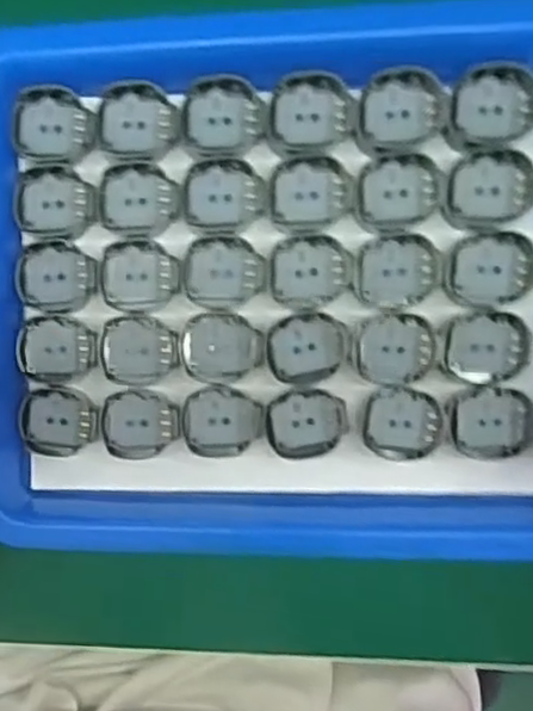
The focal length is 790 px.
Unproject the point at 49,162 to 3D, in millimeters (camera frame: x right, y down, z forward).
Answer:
(-77, -68, 282)

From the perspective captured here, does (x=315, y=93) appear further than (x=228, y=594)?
No

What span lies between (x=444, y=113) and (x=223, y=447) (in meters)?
0.13

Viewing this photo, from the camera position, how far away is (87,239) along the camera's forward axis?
0.944ft

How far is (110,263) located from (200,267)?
0.03 meters

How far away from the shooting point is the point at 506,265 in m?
0.28

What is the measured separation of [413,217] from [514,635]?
0.19 meters

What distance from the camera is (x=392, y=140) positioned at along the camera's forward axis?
285mm

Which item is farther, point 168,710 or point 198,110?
point 168,710

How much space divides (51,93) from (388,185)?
120mm

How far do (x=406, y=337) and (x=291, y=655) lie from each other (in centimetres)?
19.0

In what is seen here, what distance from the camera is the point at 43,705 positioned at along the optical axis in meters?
0.35

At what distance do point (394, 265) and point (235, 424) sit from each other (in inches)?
2.99

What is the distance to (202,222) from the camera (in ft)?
0.92

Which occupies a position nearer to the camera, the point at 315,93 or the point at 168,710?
the point at 315,93

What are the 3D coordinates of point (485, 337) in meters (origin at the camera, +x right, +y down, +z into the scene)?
(0.073, -0.005, 0.285)

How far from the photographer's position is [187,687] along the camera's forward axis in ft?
1.23

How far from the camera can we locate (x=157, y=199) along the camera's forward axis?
0.927ft

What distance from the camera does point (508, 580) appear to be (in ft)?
1.18

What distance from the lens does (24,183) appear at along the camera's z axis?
0.28 meters

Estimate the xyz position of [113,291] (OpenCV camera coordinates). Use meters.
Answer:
(-0.055, -0.023, 0.282)
